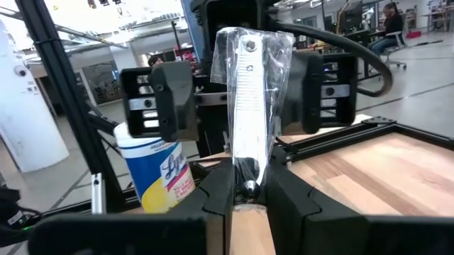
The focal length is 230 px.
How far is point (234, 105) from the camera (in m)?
0.113
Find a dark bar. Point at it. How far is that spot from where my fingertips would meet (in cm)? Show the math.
Where the fingertips would meet: pixel (249, 167), depth ≈ 10.9 cm
Dark bar: pixel (38, 22), depth ≈ 40.6 cm
Forward = object depth - fingertip depth = 40.6 - 10.9 = 29.7 cm
Right of the fingertips ≈ -34.5 cm
Down from the fingertips ≈ -20.7 cm
Straight-line distance = √(forward² + right² + down²) = √(29.7² + (-34.5)² + (-20.7)²) = 50.0 cm
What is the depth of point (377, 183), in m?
0.430
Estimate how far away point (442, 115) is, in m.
2.550
